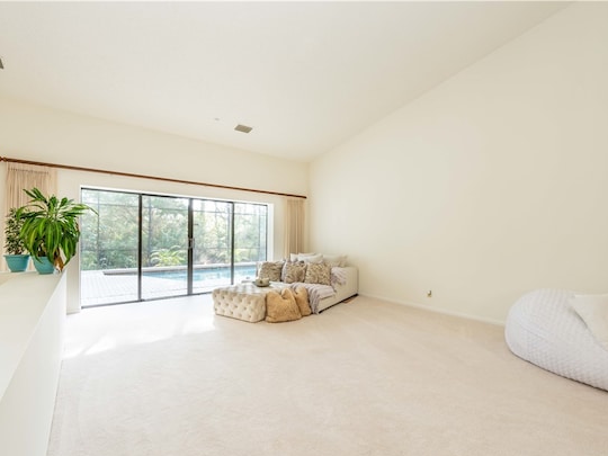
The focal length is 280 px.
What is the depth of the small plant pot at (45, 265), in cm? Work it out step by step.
Edges: (33, 265), (54, 265)
Physical size ≈ 18.9 cm
Size in pixels = 54 - 33 = 21 px
Distance from the camera = focal length × physical size / size in pixels = 280 × 18.9 / 21 = 252.0 cm
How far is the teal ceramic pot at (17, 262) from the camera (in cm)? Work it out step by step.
Edges: (4, 258), (29, 258)
Physical size ≈ 23.3 cm
Size in pixels = 29 - 4 = 25 px
Distance from the camera = focal length × physical size / size in pixels = 280 × 23.3 / 25 = 261.0 cm
